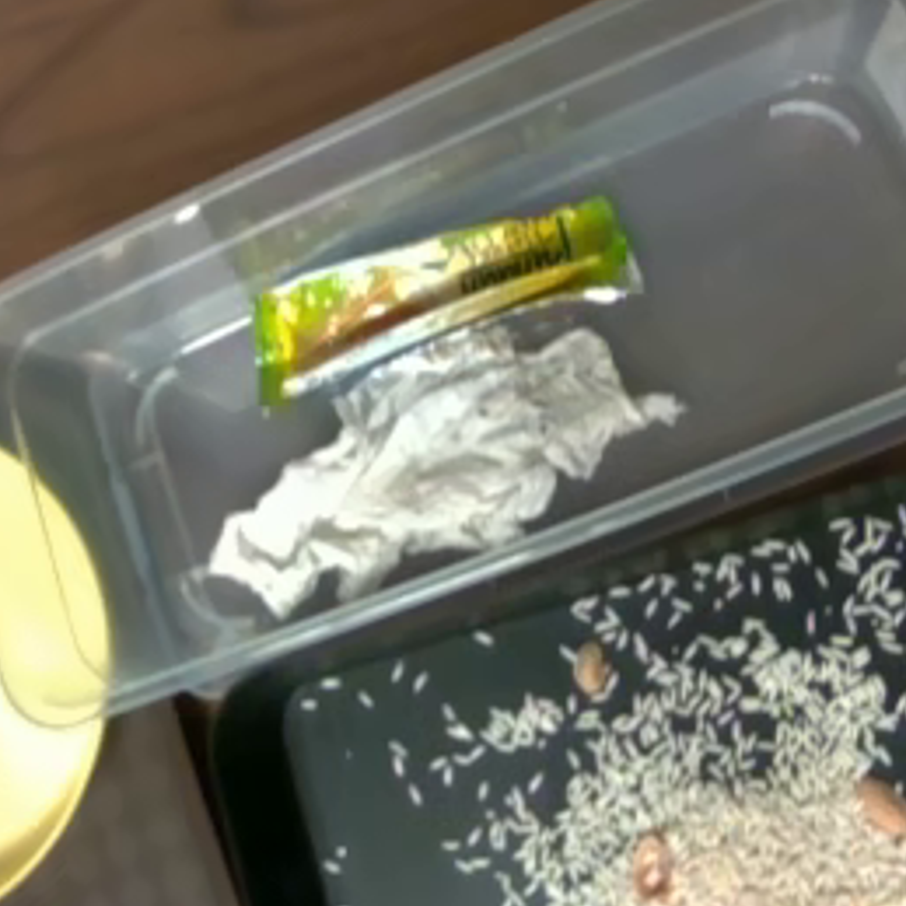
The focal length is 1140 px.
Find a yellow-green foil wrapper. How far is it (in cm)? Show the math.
Pixel: (369, 306)
Endpoints: (257, 350), (624, 232)
Span in the image = √((624 − 257)² + (350 − 232)²) = 386 px
Real span ≈ 13.4 cm
Depth = focal length × real span / span in the image = 1140 × 13.4 / 386 = 39.6 cm
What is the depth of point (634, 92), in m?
0.375
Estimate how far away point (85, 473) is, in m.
0.416
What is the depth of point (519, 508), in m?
0.372
